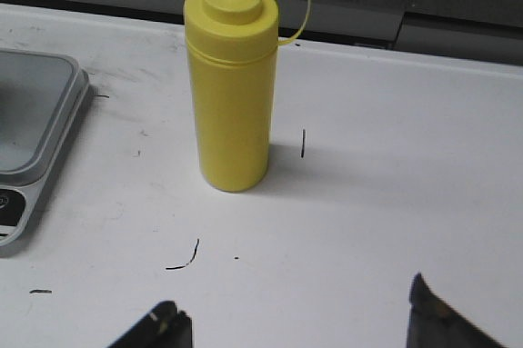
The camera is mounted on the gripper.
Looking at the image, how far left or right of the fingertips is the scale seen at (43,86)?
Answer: Left: 22.5 centimetres.
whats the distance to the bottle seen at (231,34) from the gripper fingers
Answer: 21.2 centimetres.
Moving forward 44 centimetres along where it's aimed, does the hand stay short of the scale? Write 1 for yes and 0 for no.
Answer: 0
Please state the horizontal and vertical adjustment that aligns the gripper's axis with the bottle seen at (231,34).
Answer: Left: 3.9 centimetres, up: 7.4 centimetres.
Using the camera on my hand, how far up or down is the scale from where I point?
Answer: Up: 3.0 centimetres.
